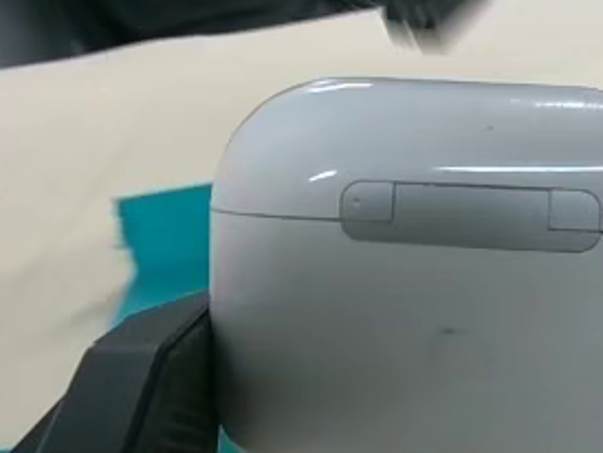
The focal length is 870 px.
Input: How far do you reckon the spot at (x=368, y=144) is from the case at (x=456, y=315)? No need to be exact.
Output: 2cm.
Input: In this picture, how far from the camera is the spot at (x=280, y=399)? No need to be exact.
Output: 9cm.
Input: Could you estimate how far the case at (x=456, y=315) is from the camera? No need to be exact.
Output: 9cm.
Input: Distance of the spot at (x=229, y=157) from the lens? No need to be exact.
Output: 9cm.
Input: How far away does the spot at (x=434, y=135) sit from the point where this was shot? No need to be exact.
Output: 9cm.
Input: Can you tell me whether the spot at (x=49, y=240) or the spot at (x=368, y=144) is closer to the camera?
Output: The spot at (x=368, y=144).
